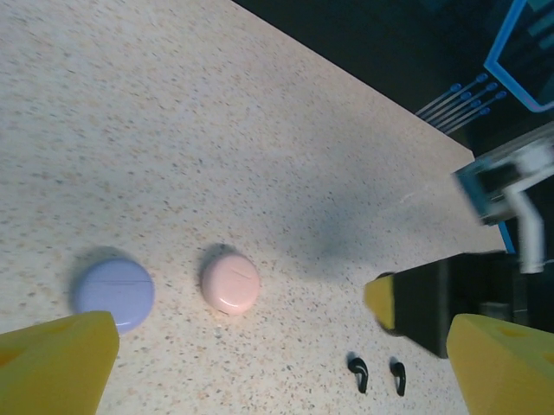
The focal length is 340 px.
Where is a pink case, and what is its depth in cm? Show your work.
Pixel: (231, 284)
Edges: (210, 263), (252, 305)
Apparent size = sqrt((252 - 210)^2 + (305 - 263)^2) = 59 px
Physical size ≈ 4.8 cm
Depth = focal length * physical size / apparent size = 340 * 4.8 / 59 = 27.7 cm
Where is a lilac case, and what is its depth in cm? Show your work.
Pixel: (113, 291)
Edges: (80, 276), (151, 307)
Apparent size = sqrt((151 - 80)^2 + (307 - 276)^2) = 77 px
Physical size ≈ 4.9 cm
Depth = focal length * physical size / apparent size = 340 * 4.9 / 77 = 21.6 cm
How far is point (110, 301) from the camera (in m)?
0.210
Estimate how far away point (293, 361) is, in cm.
29.3
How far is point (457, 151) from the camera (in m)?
0.731
